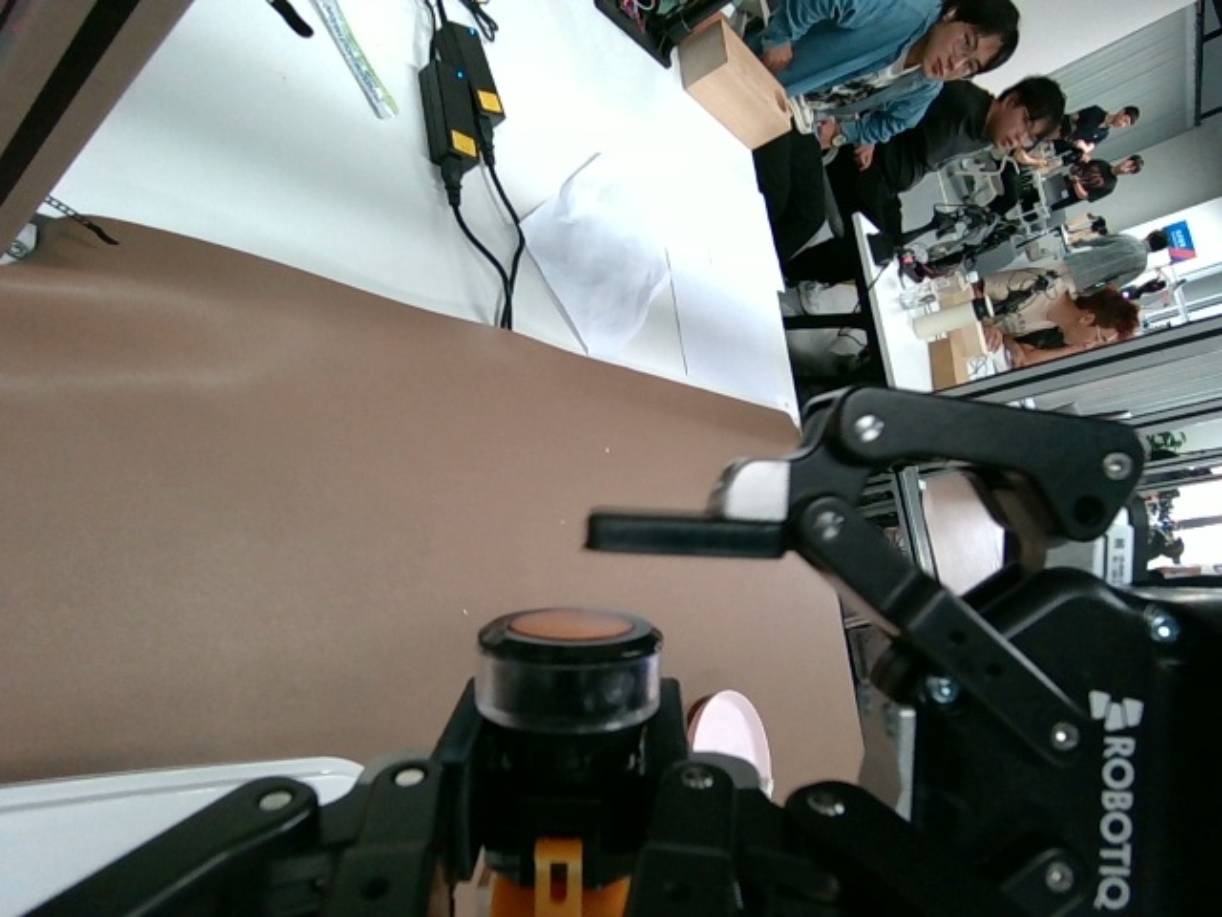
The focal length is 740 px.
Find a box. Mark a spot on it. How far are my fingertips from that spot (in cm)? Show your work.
Where the fingertips would meet: at (570, 746), depth ≈ 16.4 cm
Box: at (728, 77), depth ≈ 125.5 cm
Ahead = object depth − fingertip depth = 125.5 − 16.4 = 109.1 cm
Right of the fingertips ≈ 20.0 cm
Down from the fingertips ≈ -72.6 cm
Total distance = √(ahead² + right² + down²) = √(109.1² + 20.0² + (-72.6)²) = 132.6 cm
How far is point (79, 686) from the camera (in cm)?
42.1
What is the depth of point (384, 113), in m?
0.706
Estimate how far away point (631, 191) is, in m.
1.033
